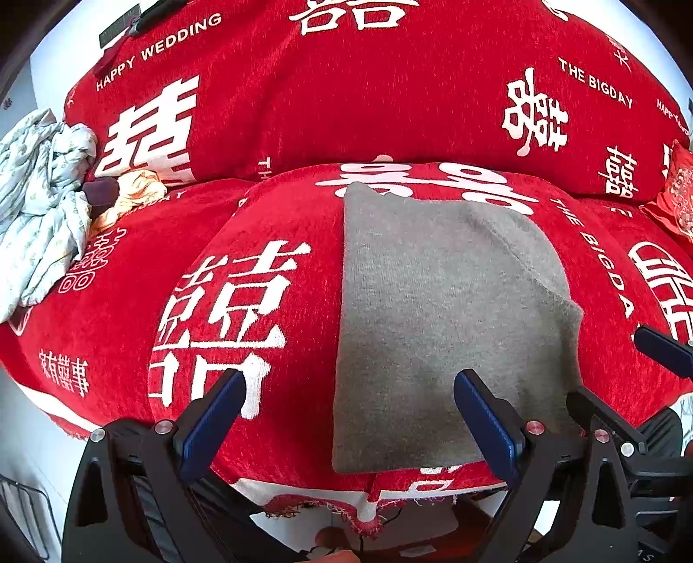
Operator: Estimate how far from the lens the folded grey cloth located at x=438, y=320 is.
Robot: 0.173 m
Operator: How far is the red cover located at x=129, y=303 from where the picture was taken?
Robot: 0.291 m
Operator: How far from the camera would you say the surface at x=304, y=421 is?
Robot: 0.199 m
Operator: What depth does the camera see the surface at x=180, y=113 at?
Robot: 0.411 m
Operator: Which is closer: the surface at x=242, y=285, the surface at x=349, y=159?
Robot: the surface at x=242, y=285
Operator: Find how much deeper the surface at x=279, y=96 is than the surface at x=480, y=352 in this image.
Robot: 0.243 m
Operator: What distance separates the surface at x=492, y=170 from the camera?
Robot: 0.468 m
